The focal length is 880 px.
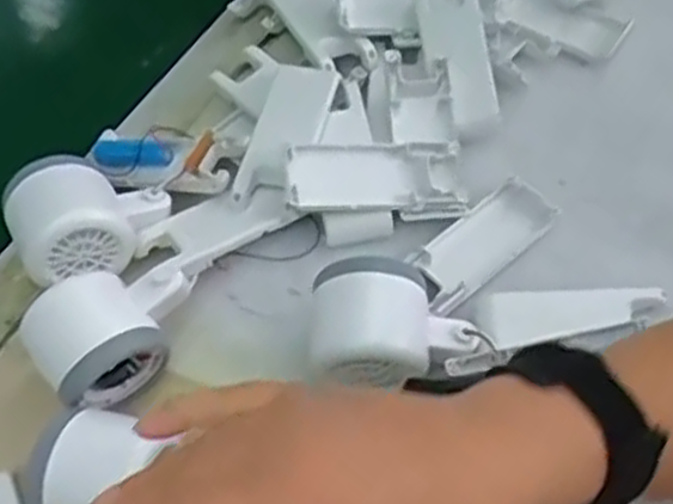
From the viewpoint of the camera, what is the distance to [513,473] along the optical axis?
11.53 inches

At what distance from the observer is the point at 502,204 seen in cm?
49.8

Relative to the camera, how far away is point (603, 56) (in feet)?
1.793

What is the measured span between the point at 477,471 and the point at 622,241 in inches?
9.25

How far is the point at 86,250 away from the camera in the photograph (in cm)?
45.9

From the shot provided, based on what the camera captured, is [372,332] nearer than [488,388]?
No

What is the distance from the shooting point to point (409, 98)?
1.696 feet

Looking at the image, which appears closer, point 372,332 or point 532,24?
point 372,332

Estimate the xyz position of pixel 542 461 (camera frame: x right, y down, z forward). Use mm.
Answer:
(70, 72, 293)

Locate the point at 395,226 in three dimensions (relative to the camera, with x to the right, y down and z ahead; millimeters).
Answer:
(33, -14, 498)

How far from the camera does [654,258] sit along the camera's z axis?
1.562 feet

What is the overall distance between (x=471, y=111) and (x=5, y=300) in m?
0.289

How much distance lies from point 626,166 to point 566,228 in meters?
0.082

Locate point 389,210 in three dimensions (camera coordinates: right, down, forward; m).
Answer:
(0.030, -0.023, 0.494)

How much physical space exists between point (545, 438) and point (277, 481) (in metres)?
0.096

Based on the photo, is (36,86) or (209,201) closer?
(209,201)

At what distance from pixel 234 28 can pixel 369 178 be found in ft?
0.572

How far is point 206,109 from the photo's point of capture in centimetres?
55.2

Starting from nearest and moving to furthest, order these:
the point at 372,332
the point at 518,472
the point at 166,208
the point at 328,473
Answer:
the point at 328,473
the point at 518,472
the point at 372,332
the point at 166,208

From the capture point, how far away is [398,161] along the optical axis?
495 millimetres

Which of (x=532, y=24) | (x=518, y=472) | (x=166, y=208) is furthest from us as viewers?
(x=532, y=24)

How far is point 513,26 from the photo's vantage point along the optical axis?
0.563 meters

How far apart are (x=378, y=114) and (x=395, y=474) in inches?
11.29
